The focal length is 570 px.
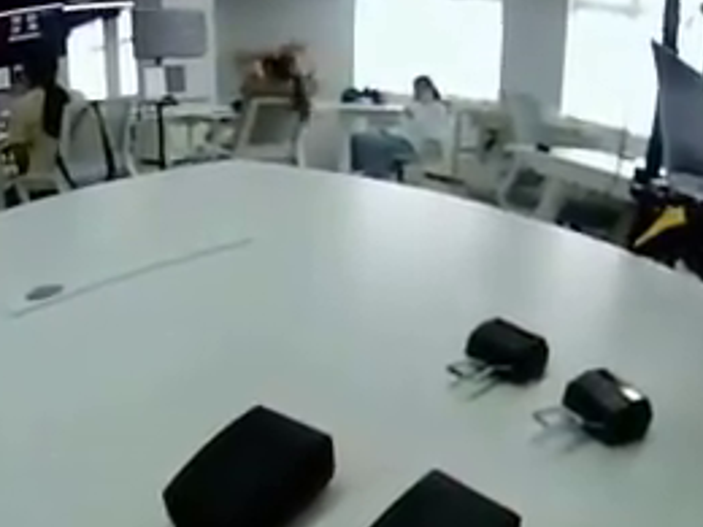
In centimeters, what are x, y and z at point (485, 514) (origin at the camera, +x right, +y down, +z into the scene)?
(5.7, 9.8, 21.3)

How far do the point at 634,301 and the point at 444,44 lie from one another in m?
4.521

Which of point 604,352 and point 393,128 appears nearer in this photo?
point 604,352

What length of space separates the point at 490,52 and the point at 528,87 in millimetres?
426

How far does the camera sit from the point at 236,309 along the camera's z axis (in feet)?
1.542

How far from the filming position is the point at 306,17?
543.0cm

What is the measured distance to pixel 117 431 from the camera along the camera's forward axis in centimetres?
30.2

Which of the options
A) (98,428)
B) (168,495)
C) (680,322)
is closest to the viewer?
(168,495)

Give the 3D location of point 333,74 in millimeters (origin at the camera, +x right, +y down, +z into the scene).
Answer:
(-115, -1850, 5359)

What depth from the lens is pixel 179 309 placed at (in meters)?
0.466

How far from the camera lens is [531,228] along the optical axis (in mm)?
818

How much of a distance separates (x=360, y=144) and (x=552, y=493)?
383.8 cm

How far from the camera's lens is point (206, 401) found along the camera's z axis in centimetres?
33.6

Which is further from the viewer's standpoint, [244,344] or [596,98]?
[596,98]

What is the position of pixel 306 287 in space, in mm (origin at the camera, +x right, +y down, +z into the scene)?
(-40, 22, 519)

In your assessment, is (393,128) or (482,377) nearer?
(482,377)

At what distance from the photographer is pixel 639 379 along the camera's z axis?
41.1cm

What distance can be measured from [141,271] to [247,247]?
0.124 metres

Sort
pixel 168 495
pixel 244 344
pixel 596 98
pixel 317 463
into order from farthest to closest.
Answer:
pixel 596 98, pixel 244 344, pixel 317 463, pixel 168 495

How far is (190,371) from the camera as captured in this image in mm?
369

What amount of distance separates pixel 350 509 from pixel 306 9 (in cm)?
585.3

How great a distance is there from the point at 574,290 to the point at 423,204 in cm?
34.8

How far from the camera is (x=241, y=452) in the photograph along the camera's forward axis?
0.246 m
